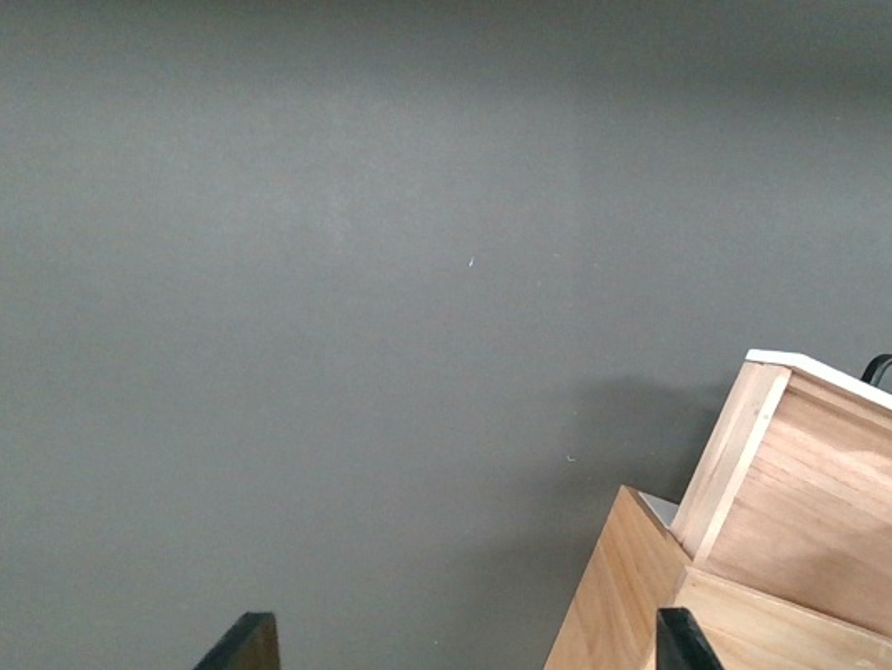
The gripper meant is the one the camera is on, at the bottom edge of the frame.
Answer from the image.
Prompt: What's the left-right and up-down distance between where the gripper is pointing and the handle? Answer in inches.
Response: right: 10.9 / up: 2.8

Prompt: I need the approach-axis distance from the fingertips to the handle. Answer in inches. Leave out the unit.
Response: 11.9

